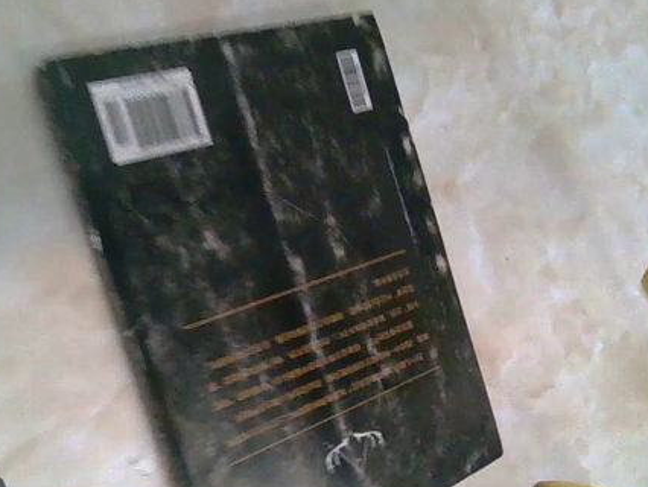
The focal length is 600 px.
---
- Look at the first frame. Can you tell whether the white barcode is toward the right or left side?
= left
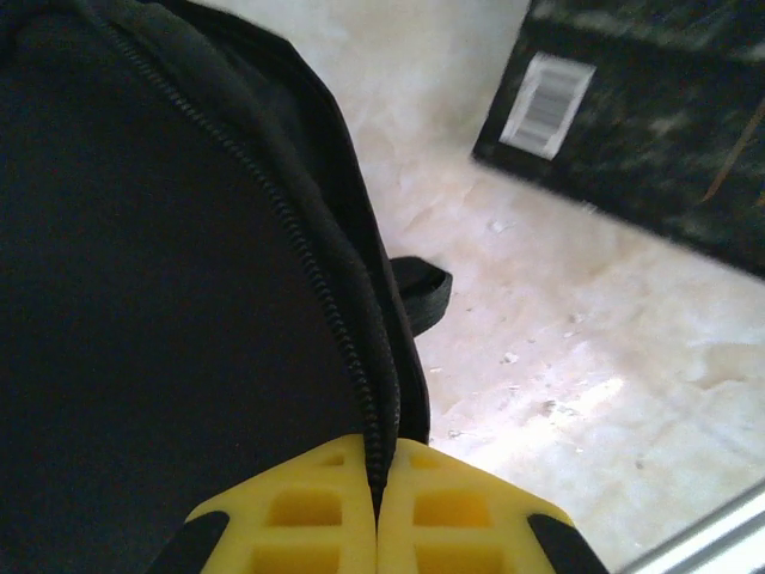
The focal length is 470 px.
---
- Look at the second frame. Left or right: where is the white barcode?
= right
